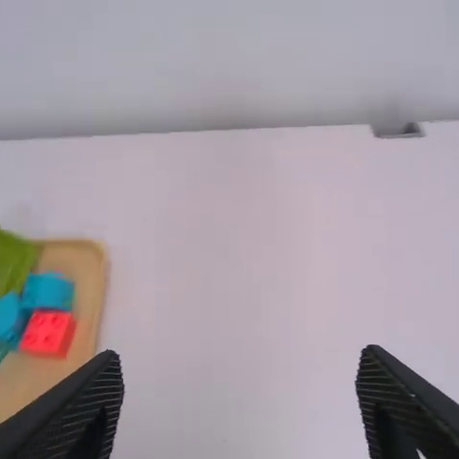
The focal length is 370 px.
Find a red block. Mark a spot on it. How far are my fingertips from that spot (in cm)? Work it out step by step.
Where the fingertips would meet: at (240, 368), depth ≈ 9.5 cm
Red block: at (50, 333), depth ≈ 29.3 cm
Ahead = object depth - fingertip depth = 29.3 - 9.5 = 19.8 cm
Right of the fingertips ≈ -15.0 cm
Down from the fingertips ≈ 4.5 cm
Straight-line distance = √(ahead² + right² + down²) = √(19.8² + (-15.0)² + 4.5²) = 25.2 cm
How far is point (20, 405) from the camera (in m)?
0.283
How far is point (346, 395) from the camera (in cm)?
29.1
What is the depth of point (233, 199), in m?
0.411
